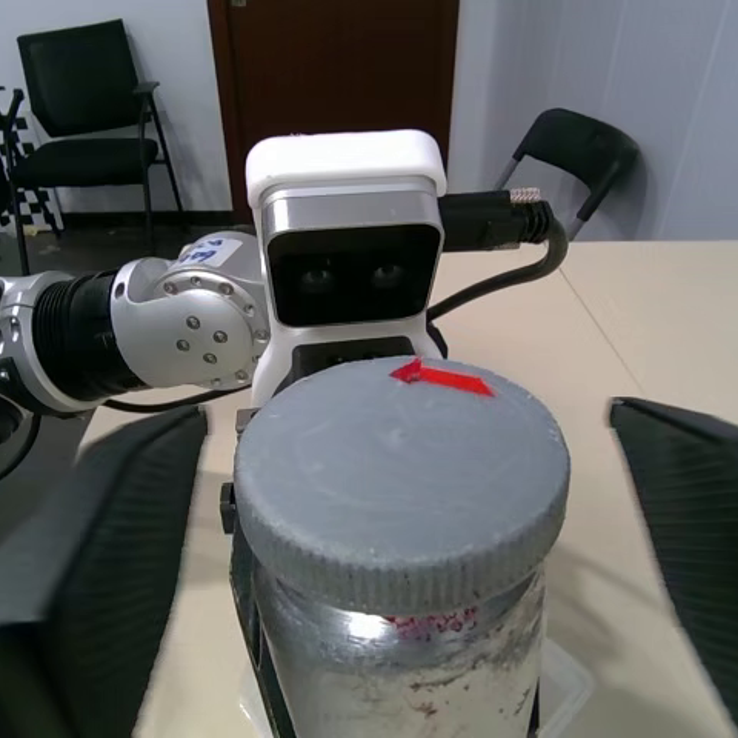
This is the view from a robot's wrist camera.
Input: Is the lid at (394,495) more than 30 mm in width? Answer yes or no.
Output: Yes.
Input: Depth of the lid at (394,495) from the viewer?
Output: 0.076 m.
